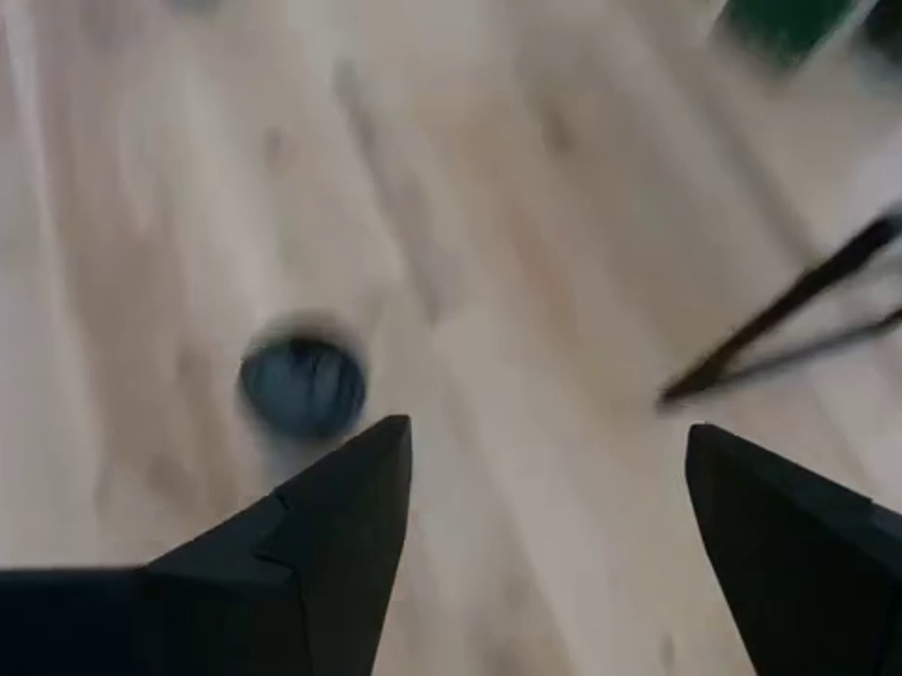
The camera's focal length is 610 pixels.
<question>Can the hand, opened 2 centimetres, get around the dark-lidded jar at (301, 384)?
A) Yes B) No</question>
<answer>B</answer>
